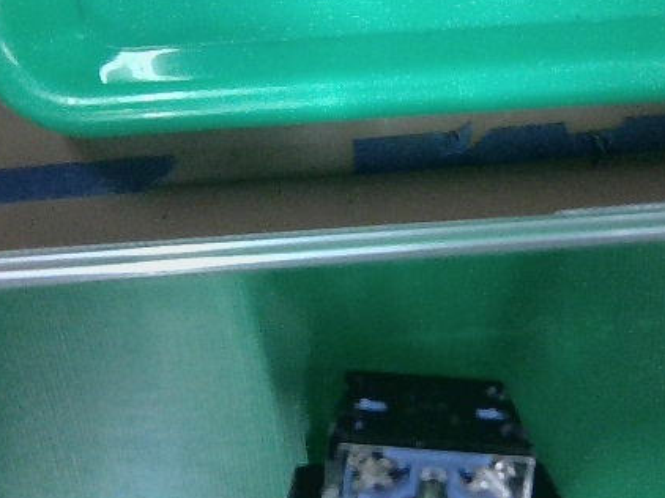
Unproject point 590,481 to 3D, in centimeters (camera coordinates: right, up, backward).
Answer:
(5.5, -5.0, -15.3)

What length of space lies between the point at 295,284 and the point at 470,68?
71 mm

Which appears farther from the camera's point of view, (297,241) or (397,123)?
(397,123)

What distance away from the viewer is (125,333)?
150mm

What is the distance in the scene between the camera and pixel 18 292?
14.8 centimetres

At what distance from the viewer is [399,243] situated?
0.14 metres

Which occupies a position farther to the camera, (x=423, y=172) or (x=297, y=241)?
(x=423, y=172)

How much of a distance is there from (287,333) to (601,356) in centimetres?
6.4

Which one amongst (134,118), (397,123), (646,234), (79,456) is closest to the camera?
(646,234)

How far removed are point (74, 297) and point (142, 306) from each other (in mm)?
13

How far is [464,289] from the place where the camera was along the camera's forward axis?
14.3cm

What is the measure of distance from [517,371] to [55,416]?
3.80 inches

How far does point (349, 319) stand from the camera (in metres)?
0.15

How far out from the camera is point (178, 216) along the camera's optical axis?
0.21 metres

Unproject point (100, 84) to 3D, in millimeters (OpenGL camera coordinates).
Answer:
(-58, 41, -184)

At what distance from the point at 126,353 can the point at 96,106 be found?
0.07 meters

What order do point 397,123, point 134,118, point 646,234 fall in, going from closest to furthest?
point 646,234
point 134,118
point 397,123

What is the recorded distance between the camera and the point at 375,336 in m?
0.15

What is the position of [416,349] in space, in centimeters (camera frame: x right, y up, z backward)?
(1.7, -2.0, -14.7)

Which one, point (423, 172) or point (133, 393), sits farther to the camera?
point (423, 172)

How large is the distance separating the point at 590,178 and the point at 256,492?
121mm

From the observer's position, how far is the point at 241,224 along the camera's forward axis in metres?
0.21

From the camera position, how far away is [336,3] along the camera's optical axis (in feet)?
0.63
